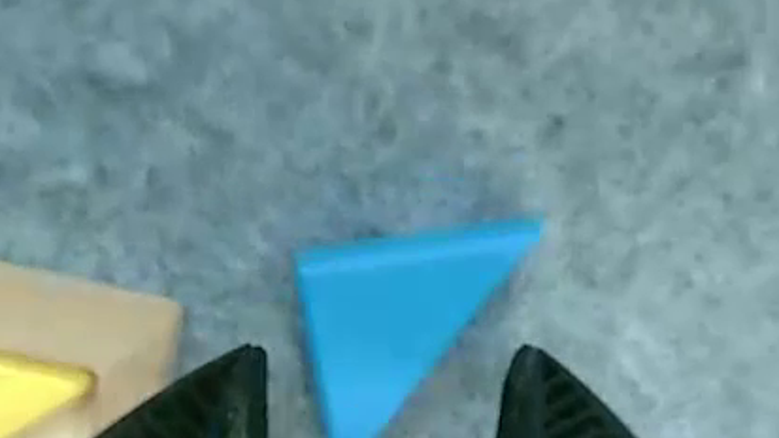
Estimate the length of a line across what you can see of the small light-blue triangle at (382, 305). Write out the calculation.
Actual size: about 2.4 cm
Endpoints: (313, 248), (441, 353)
Size in the image = sqrt((441 - 313)^2 + (353 - 248)^2) = 166 px
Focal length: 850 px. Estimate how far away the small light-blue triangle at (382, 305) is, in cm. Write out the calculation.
Distance from the camera = focal length * actual size / size in the image = 850 * 2.4 / 166 = 12.3 cm
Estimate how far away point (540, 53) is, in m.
0.120
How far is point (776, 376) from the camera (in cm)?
13.1
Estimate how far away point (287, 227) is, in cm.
12.7
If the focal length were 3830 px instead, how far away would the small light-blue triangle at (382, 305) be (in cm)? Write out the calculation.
Distance from the camera = focal length * actual size / size in the image = 3830 * 2.4 / 166 = 55.4 cm
